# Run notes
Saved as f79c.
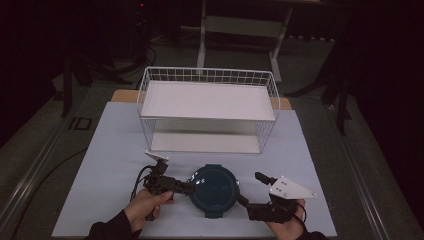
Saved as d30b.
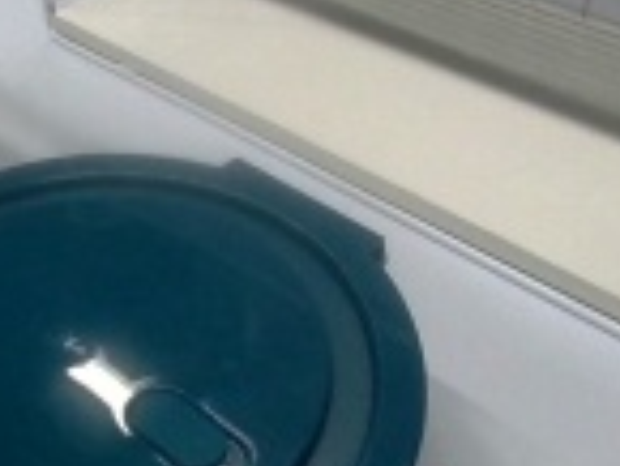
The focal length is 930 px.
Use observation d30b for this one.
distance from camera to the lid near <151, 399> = 0.187 meters
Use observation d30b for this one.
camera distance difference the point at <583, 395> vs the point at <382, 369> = 0.087 meters
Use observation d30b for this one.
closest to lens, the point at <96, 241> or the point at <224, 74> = the point at <96, 241>
